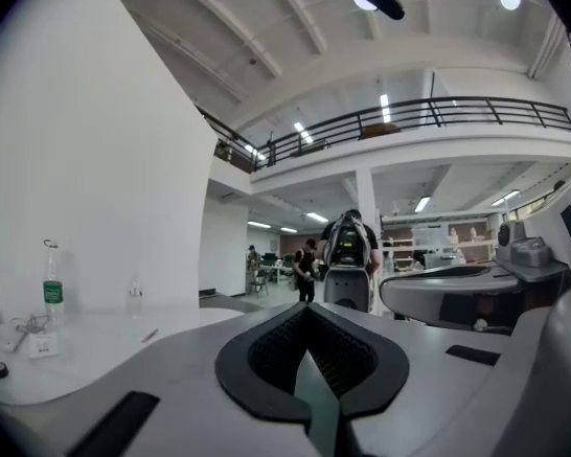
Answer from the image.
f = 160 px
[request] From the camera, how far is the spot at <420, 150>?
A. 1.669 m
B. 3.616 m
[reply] A.
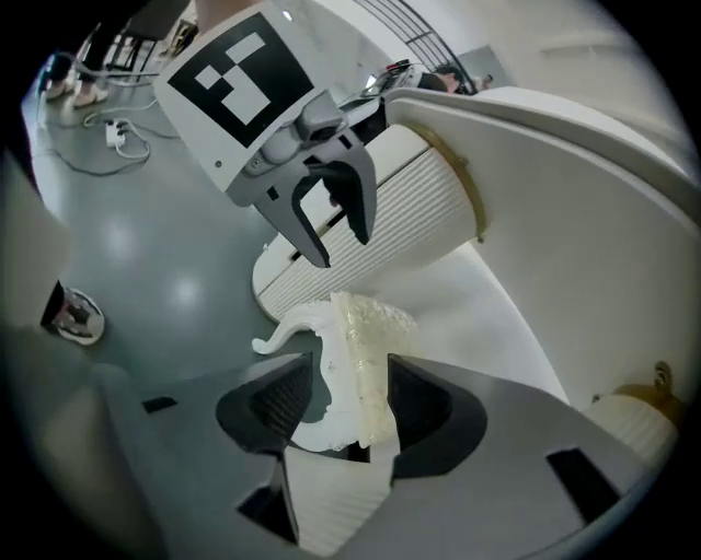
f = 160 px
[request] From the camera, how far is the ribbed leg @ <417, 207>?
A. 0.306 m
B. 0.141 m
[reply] A.
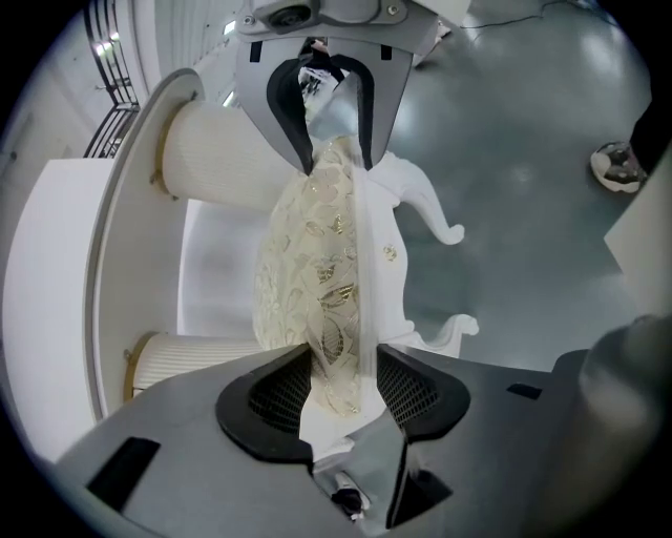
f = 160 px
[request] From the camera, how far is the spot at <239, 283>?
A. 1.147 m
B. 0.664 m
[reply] B.
